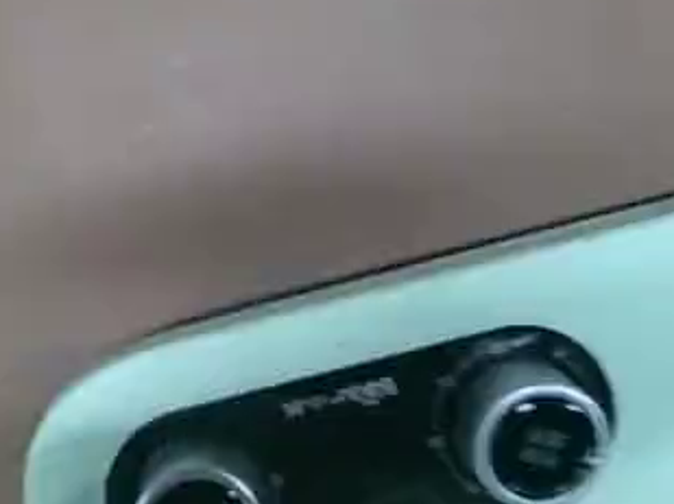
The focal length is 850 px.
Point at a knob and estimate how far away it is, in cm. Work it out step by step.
Pixel: (531, 428)
Opposite edges: (473, 377), (584, 488)
Apparent size = √((584 − 473)² + (488 − 377)²) = 157 px
Actual size ≈ 3.6 cm
Depth = focal length × actual size ÷ apparent size = 850 × 3.6 ÷ 157 = 19.5 cm
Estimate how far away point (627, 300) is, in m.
0.21
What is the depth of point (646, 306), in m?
0.21
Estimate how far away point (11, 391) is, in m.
0.28
